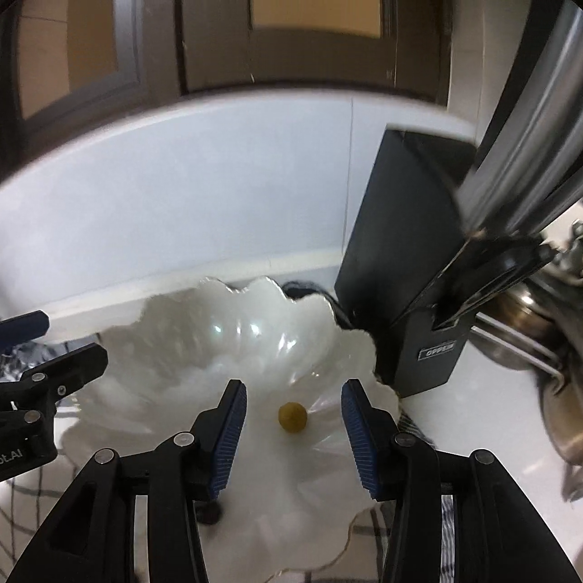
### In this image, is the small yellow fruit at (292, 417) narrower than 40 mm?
yep

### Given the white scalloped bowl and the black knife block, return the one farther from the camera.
the white scalloped bowl

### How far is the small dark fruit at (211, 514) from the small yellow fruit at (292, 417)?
111 mm

